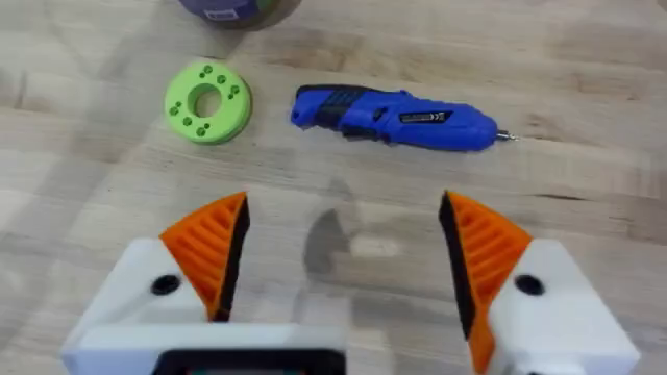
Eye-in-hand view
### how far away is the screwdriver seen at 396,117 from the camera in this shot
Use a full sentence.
The camera sees the screwdriver seen at 396,117 at a depth of 13.4 inches.

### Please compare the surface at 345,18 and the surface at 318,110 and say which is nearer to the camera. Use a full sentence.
Measured from the camera, the closer of the surface at 345,18 and the surface at 318,110 is the surface at 318,110.

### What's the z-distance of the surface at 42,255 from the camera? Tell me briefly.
The depth of the surface at 42,255 is 16.2 inches.

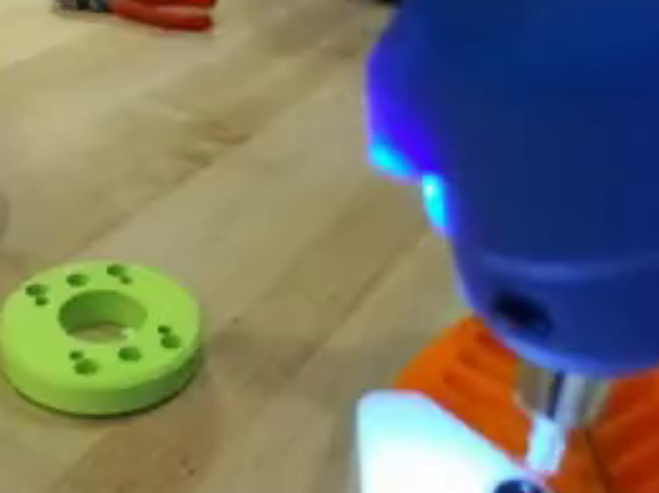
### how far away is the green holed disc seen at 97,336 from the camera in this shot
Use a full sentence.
The camera sees the green holed disc seen at 97,336 at a depth of 16.4 inches.

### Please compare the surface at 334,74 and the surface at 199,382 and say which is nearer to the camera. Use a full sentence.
Measured from the camera, the closer of the surface at 334,74 and the surface at 199,382 is the surface at 199,382.

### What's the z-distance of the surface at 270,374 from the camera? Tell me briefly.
The depth of the surface at 270,374 is 16.4 inches.

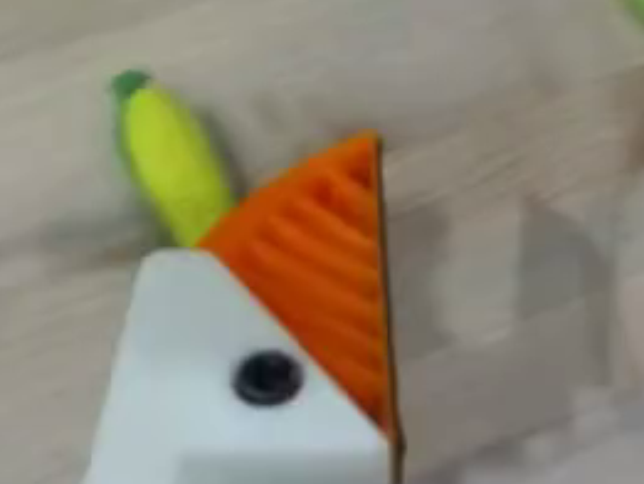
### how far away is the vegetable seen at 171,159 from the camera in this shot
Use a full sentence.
The camera sees the vegetable seen at 171,159 at a depth of 14.8 inches.

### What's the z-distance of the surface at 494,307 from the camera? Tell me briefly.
The depth of the surface at 494,307 is 16.1 inches.

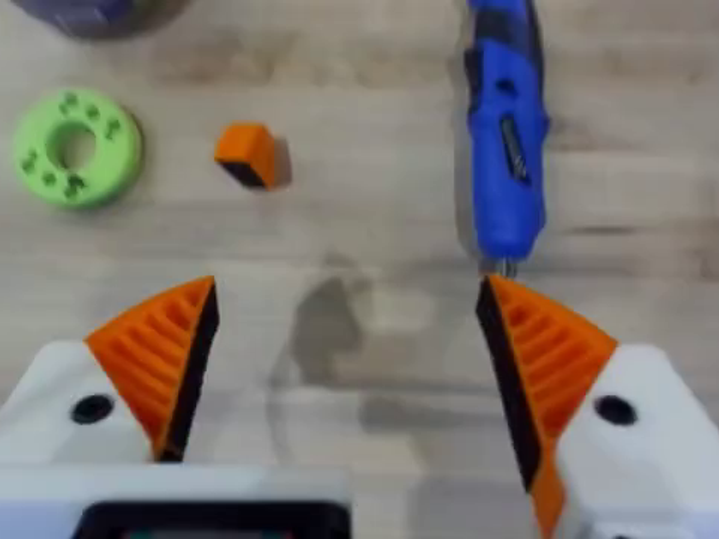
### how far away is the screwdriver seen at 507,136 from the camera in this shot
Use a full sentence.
The camera sees the screwdriver seen at 507,136 at a depth of 14.1 inches.

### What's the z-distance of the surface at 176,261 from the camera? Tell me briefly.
The depth of the surface at 176,261 is 15.7 inches.

